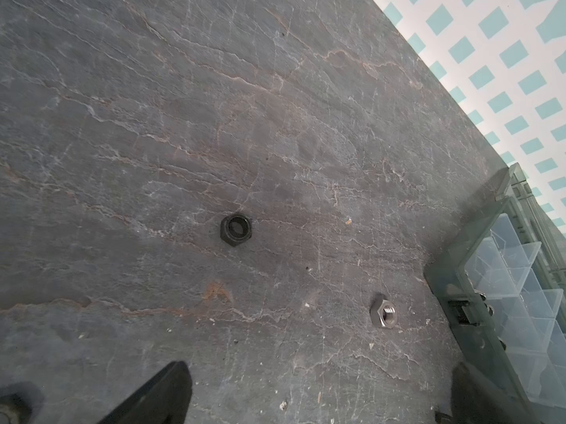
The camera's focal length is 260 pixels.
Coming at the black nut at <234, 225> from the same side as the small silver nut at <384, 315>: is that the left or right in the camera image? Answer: right
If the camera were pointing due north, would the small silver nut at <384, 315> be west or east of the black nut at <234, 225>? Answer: east
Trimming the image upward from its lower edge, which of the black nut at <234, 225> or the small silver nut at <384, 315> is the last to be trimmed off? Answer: the black nut
